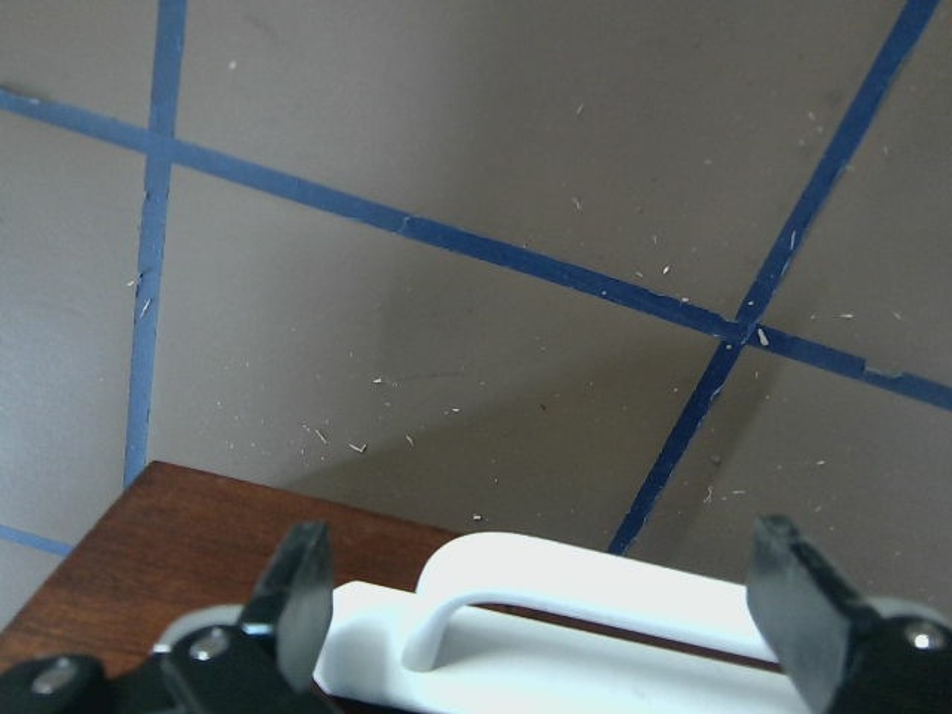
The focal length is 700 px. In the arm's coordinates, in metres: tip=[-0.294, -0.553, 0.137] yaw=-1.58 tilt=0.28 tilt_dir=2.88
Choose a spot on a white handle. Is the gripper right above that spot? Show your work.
White handle: pixel (503, 568)
Where the gripper would land: (537, 523)
Error right in the image: about -0.007 m
Error up in the image: about -0.003 m
Image right, in the arm's axes = (cos(yaw), sin(yaw)) = (cos(-1.58), sin(-1.58)) = (-0.009, -1.000)
Image up, in the arm's axes = (-sin(yaw), cos(yaw)) = (1.000, -0.009)
Move = error right * image right + error up * image up = -0.007 * (-0.009, -1.000) + (-0.003) * (1.000, -0.009) = (-0.003, 0.007) m
Target = tip + move = (-0.294, -0.553) + (-0.003, 0.007) = (-0.297, -0.546) m
Length of the move = sqrt((-0.003)^2 + 0.007^2) = 0.008 m
Lined up (within 0.02 m)? 0.008 < 0.02, so yes
